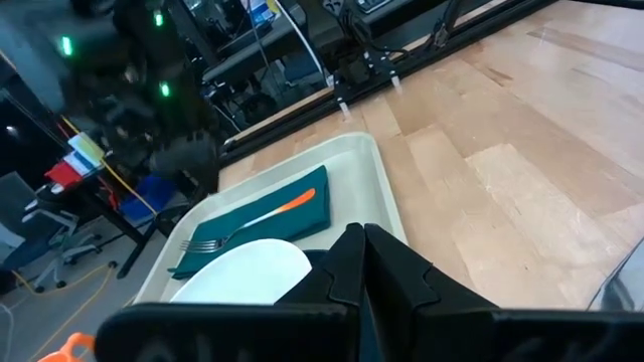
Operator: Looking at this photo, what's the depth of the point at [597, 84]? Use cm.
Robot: It's roughly 35.3cm from the lens.
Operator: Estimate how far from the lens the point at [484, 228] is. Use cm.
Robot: Looks like 28.1cm.
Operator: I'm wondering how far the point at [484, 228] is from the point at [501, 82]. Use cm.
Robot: Somewhere around 26.0cm.
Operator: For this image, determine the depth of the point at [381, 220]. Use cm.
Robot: Estimated at 33.9cm.
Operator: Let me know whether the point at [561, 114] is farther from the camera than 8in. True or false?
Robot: true
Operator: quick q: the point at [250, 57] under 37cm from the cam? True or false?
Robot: false
